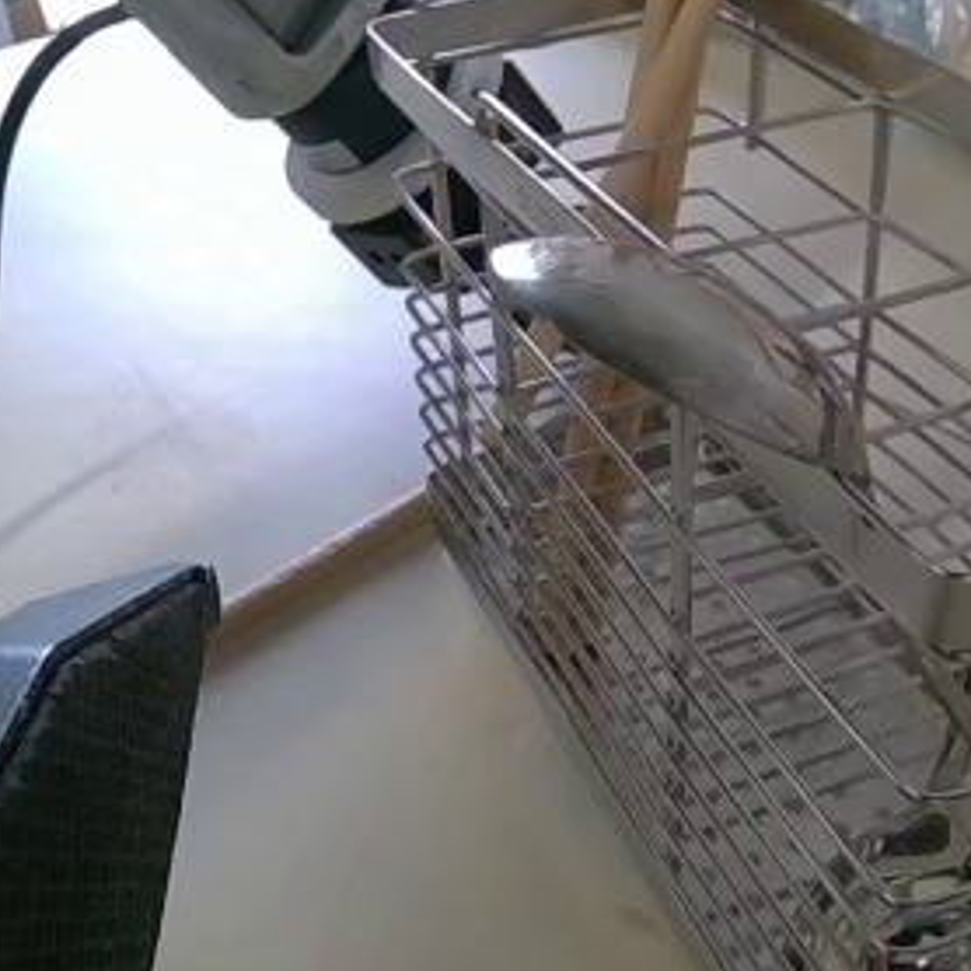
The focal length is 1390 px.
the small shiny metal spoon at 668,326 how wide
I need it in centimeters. 1.5cm
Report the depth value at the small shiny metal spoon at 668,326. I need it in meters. 0.165m
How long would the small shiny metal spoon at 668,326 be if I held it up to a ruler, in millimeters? 48mm
